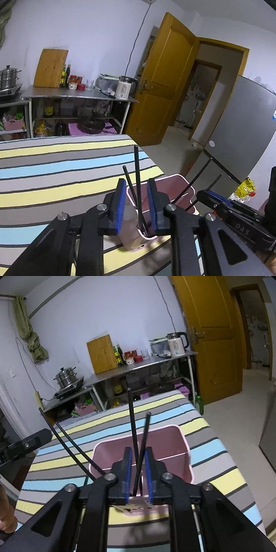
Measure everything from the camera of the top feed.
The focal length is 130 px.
(1) How far into the scene is the open yellow door at <167, 80>, counting from the camera? (in inches) Tell me briefly.
Solution: Approximately 63.0 inches.
(2) depth from camera for the striped tablecloth at <33, 186>
(in inches) Tell me briefly.
Solution: Roughly 10.1 inches from the viewpoint.
(3) From where this photo was taken, how far away is the grey fridge at <245, 131>? (in inches) Tell me briefly.
Solution: It's roughly 30.1 inches from the lens.
(4) Along the viewing direction, how far away is the steel counter at <75, 96>? (in inches) Tell me briefly.
Solution: About 39.8 inches.
(5) What distance is the kettle at <125, 87> from the camera at? (in inches) Tell me briefly.
Solution: Looks like 48.7 inches.
(6) How much extra distance from the camera does point <49, 211> have compared with the pink utensil holder at <137, 231>? (in inches) Tell me briefly.
Solution: My estimate is 1.9 inches.
